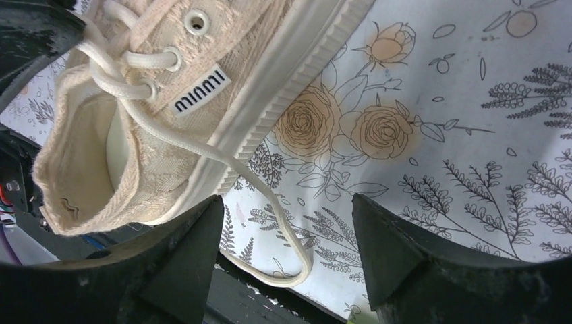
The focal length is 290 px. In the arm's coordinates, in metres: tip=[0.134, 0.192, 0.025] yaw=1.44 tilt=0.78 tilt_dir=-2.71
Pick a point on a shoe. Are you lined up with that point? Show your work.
Shoe: pixel (183, 77)
Spot straight below the gripper: (305, 189)
Error right in the image ≈ -0.020 m
Error up in the image ≈ 0.059 m
Image right, in the arm's axes = (cos(yaw), sin(yaw)) = (cos(1.44), sin(1.44)) = (0.130, 0.991)
Image up, in the arm's axes = (-sin(yaw), cos(yaw)) = (-0.991, 0.130)
Move = error right × image right + error up × image up = -0.020 × (0.130, 0.991) + 0.059 × (-0.991, 0.130) = (-0.061, -0.012) m
Target = tip + move = (0.134, 0.192) + (-0.061, -0.012) = (0.073, 0.180) m
Distance to move = √((-0.061)² + (-0.012)²) = 0.062 m
Lined up (within 0.02 m)? 0.062 ≥ 0.02, so no
